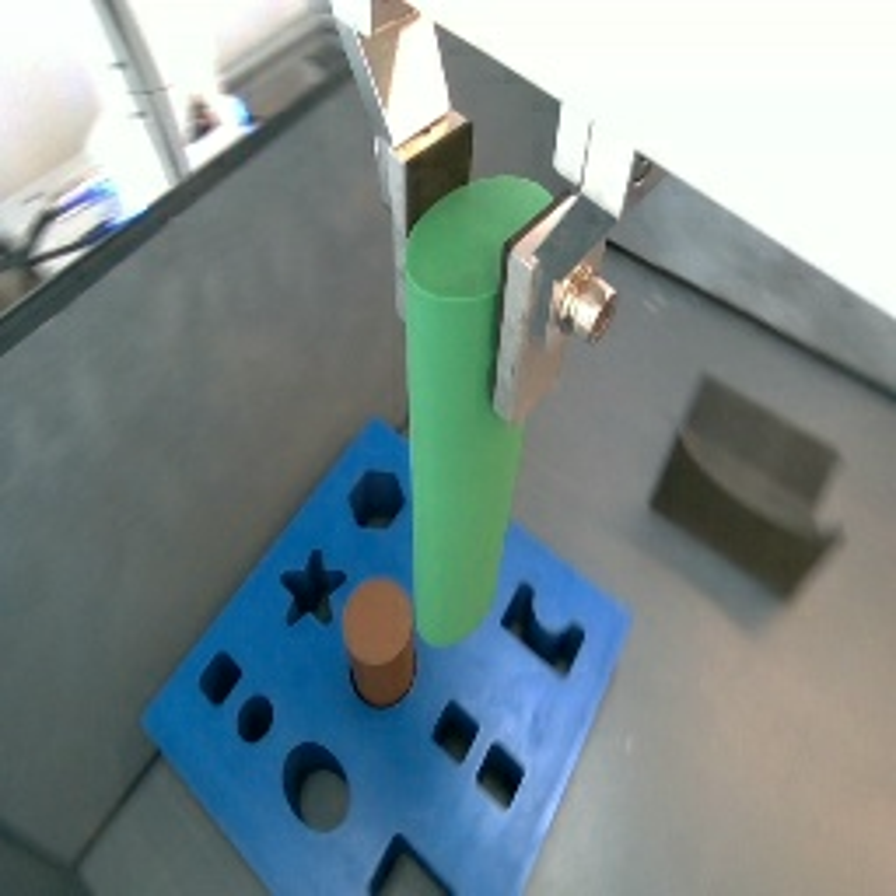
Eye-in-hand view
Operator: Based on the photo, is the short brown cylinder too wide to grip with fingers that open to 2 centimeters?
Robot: yes
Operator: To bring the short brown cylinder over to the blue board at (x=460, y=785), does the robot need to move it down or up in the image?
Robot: down
